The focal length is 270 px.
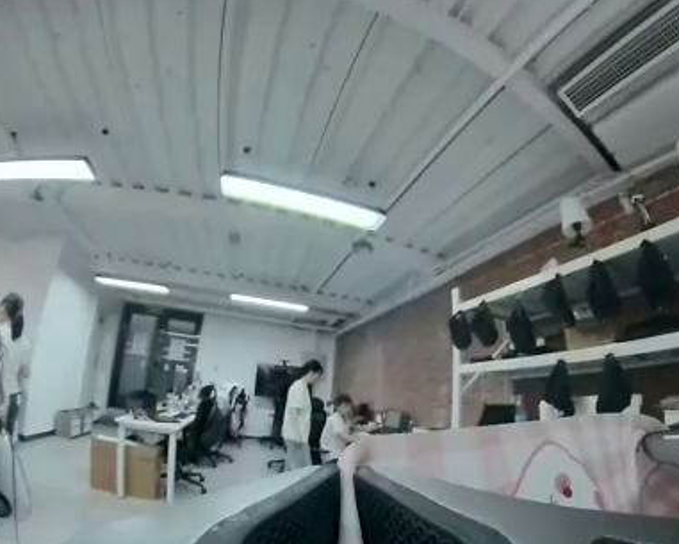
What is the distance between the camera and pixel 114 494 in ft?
4.767

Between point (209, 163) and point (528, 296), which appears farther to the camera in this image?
point (209, 163)

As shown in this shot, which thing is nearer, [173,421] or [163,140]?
[163,140]

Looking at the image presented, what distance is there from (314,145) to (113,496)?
3404 millimetres

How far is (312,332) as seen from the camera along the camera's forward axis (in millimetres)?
4996

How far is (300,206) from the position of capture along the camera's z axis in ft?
6.470

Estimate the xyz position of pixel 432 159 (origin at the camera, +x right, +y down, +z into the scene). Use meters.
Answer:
(0.654, -0.823, 1.897)

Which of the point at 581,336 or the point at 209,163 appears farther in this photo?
the point at 209,163

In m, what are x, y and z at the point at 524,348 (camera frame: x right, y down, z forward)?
(0.962, 0.354, 1.194)

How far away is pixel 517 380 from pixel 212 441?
2857 millimetres

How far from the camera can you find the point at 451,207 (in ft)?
7.875

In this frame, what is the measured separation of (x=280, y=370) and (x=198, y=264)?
2.310 metres

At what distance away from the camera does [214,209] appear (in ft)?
8.439

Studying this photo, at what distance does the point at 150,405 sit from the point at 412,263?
3.217 meters

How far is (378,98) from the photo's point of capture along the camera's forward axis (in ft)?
5.217

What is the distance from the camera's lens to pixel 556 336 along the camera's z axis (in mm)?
1219

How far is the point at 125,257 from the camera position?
143.93 inches

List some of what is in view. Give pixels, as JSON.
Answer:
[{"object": "cloth", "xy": [546, 459]}]
